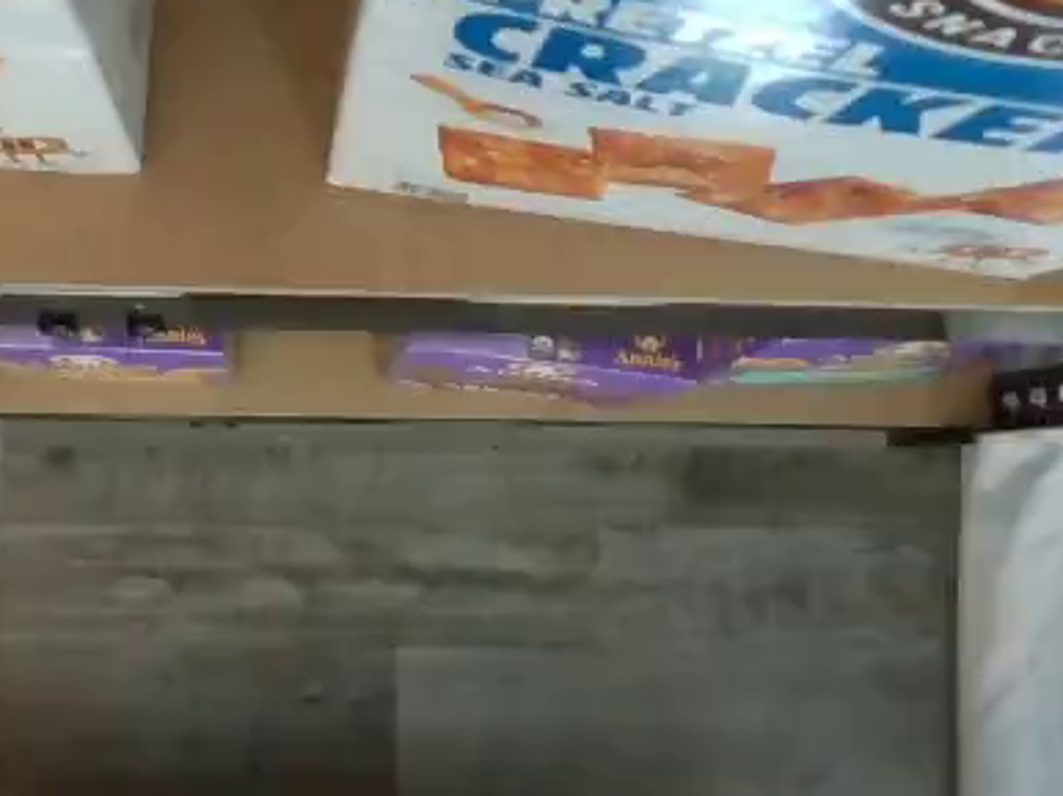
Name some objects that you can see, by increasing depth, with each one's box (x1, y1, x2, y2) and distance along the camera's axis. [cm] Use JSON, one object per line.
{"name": "purple snack box", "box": [391, 333, 733, 402], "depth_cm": 78.6}
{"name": "purple snack box", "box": [730, 339, 983, 386], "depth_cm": 88.0}

